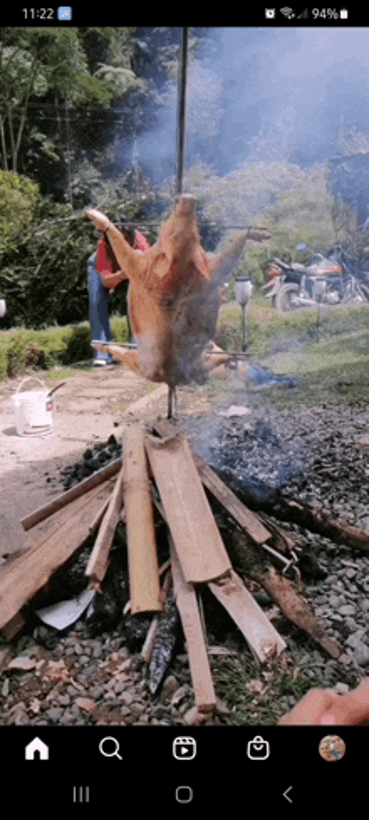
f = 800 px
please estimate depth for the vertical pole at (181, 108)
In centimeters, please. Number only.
385.3
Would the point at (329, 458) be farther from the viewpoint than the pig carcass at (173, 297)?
yes
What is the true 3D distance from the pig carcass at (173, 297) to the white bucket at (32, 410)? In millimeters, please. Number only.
1000
